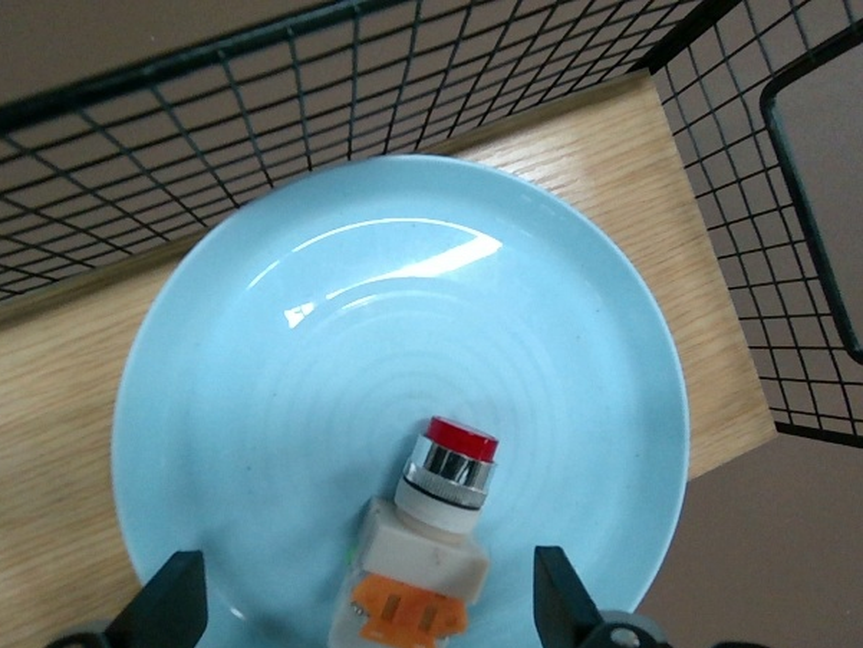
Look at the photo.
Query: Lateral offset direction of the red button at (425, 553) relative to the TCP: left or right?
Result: Right.
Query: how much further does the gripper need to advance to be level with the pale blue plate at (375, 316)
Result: Around 2.3 centimeters.
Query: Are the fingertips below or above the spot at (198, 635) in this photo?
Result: Above.
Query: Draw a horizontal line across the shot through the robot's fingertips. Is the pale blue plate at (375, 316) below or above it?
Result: Above.
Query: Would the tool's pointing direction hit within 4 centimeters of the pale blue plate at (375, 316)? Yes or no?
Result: No.
